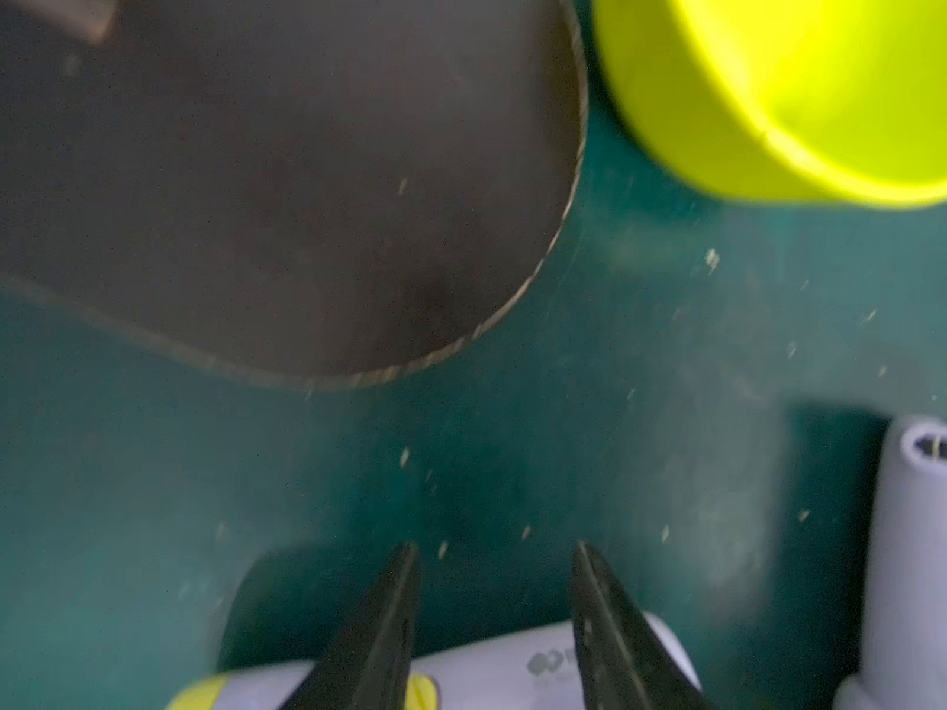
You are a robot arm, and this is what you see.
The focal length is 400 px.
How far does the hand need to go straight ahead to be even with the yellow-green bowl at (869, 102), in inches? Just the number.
2.3

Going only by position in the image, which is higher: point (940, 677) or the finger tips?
the finger tips

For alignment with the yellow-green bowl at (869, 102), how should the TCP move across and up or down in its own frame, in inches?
4.0 right / 3.7 up

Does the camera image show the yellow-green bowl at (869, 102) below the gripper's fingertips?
no

